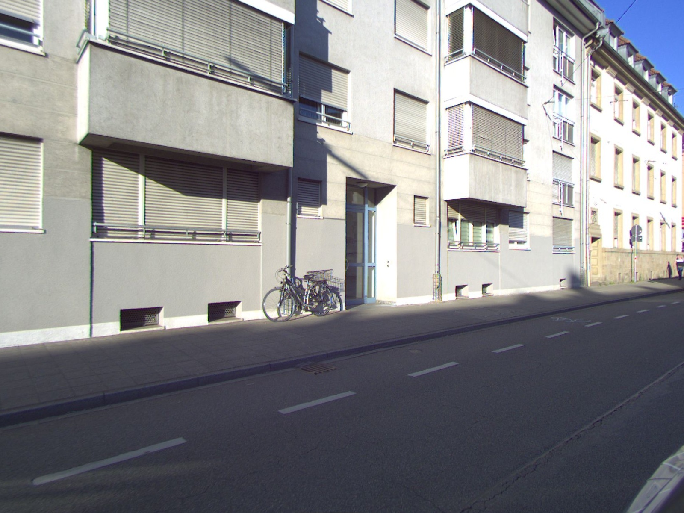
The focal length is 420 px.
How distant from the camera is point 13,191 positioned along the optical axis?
6.17 m

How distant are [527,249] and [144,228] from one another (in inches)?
543

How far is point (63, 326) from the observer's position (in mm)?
6502

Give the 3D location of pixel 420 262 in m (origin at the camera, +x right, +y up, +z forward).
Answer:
(2.22, -0.17, 12.15)

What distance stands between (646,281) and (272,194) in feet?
76.6

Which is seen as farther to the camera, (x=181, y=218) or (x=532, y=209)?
(x=532, y=209)

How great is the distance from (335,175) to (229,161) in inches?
106

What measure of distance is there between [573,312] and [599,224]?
42.1ft

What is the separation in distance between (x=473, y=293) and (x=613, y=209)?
13695 millimetres

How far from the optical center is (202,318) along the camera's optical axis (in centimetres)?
799

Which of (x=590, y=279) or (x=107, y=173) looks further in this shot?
(x=590, y=279)

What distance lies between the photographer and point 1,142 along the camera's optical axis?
6.05 meters

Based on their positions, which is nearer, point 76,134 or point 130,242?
point 76,134

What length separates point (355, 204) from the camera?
454 inches

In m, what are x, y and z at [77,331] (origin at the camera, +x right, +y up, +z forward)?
(-4.17, -1.13, 6.62)

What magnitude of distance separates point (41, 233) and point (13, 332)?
1437 mm

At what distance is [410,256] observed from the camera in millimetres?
11897

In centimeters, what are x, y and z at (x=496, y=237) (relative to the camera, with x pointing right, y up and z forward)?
(551, 65, 1519)

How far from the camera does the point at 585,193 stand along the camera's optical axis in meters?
19.8

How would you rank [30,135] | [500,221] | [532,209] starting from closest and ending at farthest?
1. [30,135]
2. [500,221]
3. [532,209]

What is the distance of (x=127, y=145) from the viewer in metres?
7.11

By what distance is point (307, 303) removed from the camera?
8950 millimetres

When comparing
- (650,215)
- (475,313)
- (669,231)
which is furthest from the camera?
(669,231)
